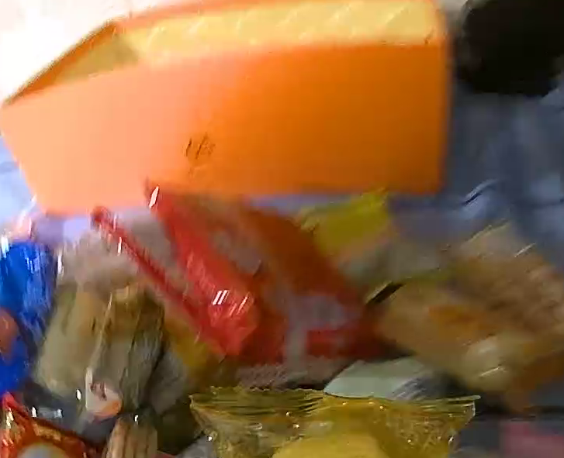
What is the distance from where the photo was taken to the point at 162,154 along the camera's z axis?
1.080 ft

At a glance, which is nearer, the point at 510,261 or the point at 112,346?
the point at 112,346

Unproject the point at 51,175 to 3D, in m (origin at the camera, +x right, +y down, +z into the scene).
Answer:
(-0.185, -0.053, 0.355)

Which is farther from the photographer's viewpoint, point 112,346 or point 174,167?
point 174,167

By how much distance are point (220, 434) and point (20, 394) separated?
0.14 metres

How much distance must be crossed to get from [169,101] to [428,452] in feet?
0.87

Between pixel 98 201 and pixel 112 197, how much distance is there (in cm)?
1.5

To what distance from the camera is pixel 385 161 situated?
0.30 meters

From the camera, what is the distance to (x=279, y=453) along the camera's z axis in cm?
9.6

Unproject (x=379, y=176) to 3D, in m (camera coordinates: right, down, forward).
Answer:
(0.063, -0.036, 0.312)

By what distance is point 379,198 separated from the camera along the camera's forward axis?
299 mm

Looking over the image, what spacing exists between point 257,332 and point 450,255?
129mm

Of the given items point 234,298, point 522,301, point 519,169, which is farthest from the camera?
point 519,169

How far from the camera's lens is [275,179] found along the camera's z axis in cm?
32.9

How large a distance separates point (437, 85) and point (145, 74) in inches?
6.87

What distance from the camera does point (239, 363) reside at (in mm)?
180

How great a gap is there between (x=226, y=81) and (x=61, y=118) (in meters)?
0.13

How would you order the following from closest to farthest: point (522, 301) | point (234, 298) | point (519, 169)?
1. point (234, 298)
2. point (522, 301)
3. point (519, 169)

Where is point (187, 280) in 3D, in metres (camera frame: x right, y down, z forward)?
(-0.037, 0.019, 0.185)

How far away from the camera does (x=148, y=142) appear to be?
32.3 cm

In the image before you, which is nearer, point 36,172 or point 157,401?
point 157,401

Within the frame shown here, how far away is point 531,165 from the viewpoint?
336mm

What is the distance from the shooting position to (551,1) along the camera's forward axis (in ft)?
1.18
